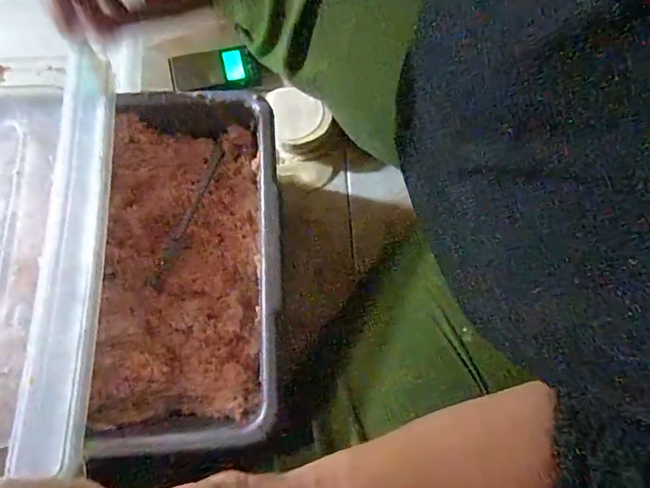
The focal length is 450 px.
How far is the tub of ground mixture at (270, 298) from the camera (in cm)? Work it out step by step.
Opposite edges: (182, 90), (175, 453)
Actual span ≈ 33.6 cm
Span in pixels = sqrt((182 - 175)^2 + (453 - 90)^2) = 363 px
Distance = focal length * actual span / span in pixels = 450 * 33.6 / 363 = 41.7 cm
